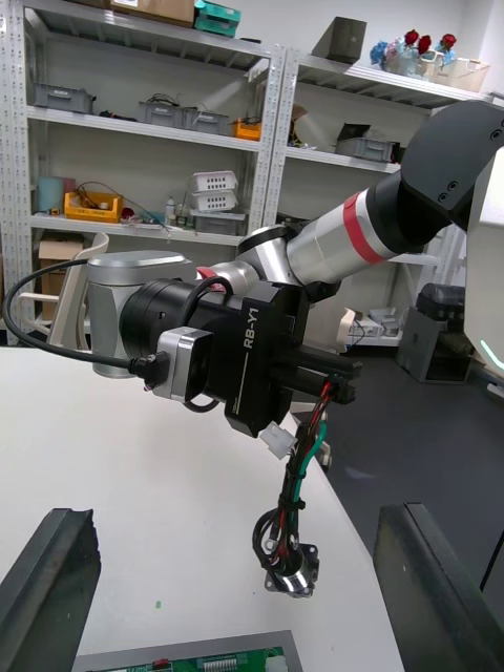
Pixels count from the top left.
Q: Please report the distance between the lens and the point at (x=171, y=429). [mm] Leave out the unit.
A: 777
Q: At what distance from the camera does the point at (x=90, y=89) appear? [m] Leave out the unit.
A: 2.648
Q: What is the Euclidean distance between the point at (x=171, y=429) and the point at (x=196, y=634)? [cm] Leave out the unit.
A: 37.3
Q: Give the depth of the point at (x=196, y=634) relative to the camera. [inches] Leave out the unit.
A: 17.6
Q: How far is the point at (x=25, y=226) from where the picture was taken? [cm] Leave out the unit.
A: 249.3
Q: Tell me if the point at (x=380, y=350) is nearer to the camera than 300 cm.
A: Nope.
